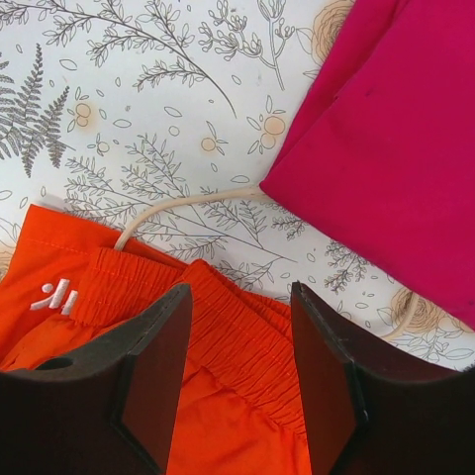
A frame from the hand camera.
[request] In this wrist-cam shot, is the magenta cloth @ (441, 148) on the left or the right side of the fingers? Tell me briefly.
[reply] That's right.
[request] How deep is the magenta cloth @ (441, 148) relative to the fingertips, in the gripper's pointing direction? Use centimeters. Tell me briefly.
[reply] 10.2 cm from the fingertips.
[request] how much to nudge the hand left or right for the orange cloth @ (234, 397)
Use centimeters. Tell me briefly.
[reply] I'd say 0.5 cm to the left.
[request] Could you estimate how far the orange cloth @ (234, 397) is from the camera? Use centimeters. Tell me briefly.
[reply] 24.4 cm from the camera.
